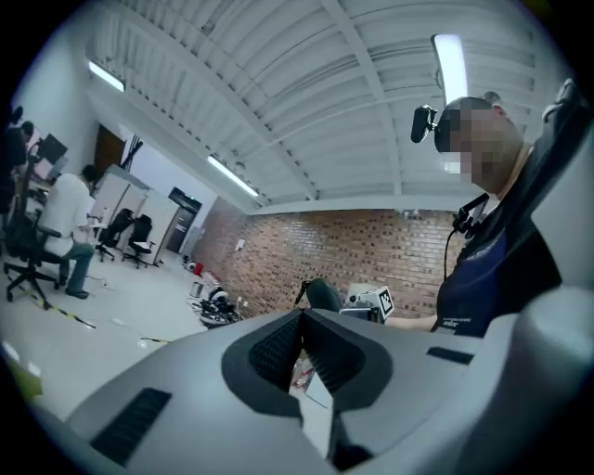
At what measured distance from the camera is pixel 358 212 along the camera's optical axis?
203.8 cm

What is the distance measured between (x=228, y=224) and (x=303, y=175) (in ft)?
11.717

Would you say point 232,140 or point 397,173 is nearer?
point 397,173

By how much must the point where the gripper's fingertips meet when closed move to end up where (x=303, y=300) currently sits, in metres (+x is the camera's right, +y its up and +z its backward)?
(0.017, -0.817, -1.809)

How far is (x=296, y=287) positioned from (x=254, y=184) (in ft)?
8.507

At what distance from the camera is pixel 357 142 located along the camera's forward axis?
150.6 cm

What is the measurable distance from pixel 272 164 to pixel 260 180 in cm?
69.9

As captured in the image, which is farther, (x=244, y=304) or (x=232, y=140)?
(x=244, y=304)

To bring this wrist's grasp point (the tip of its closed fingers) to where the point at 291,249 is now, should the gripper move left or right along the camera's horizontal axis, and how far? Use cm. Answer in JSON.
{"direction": "left", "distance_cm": 17.4}

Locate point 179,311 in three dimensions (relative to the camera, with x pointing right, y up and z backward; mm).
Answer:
(-1934, -1142, -1668)

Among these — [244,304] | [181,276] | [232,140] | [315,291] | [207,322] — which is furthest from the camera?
[181,276]

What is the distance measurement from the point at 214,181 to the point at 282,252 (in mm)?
2393

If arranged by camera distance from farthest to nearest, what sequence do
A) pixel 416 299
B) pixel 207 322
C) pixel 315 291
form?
pixel 207 322
pixel 416 299
pixel 315 291

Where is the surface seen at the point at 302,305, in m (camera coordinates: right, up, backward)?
(0.011, -0.944, -1.888)

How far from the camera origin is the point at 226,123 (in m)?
1.706

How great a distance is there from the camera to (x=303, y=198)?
116.68 inches

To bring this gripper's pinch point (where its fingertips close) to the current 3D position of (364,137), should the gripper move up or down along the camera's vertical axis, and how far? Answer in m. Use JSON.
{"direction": "up", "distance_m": 1.303}

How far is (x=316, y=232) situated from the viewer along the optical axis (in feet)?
7.675

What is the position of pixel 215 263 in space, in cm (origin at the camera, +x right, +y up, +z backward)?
(-265.3, -75.8, -393.0)

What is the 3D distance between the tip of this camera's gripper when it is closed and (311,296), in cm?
15.4

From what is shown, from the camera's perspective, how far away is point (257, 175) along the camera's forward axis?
2856 mm

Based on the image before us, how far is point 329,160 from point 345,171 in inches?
11.78

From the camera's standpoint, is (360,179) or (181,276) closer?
(360,179)

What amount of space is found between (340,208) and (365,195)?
47.0cm

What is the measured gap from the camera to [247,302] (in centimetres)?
249.9

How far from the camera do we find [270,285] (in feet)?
7.800

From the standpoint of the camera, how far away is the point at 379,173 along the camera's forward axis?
5.980ft
